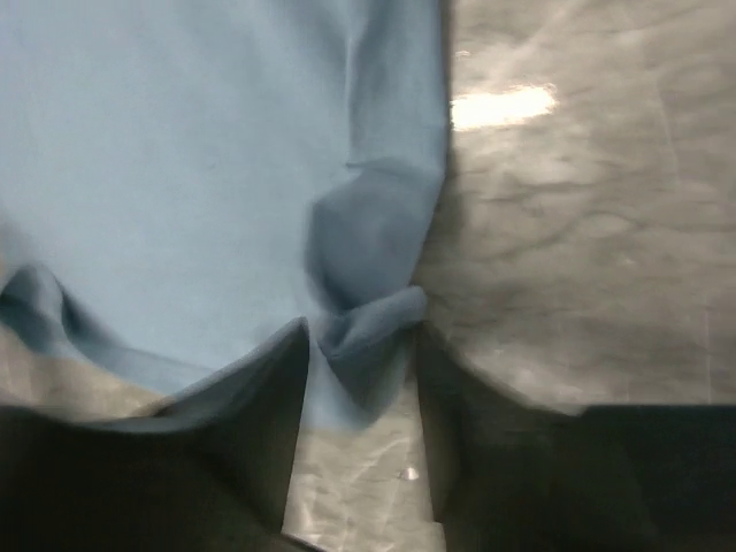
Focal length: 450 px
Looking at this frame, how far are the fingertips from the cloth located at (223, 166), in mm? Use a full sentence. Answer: The straight-line distance between the gripper tips and the cloth located at (223, 166) is 142mm.
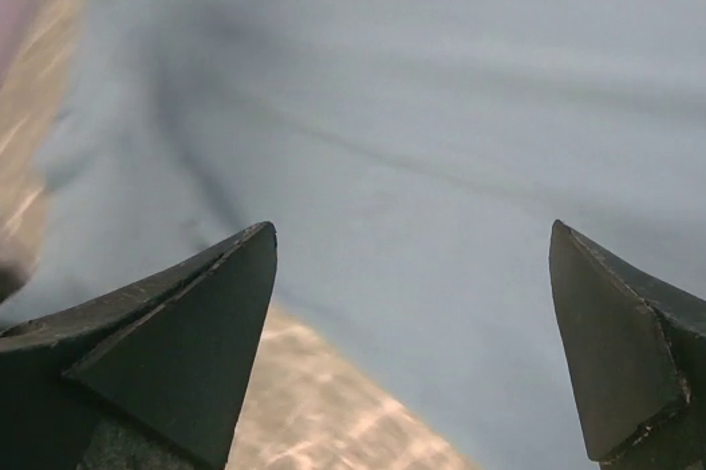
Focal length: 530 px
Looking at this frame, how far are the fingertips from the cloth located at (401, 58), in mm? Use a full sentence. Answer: The straight-line distance between the gripper tips and the cloth located at (401, 58) is 206mm.
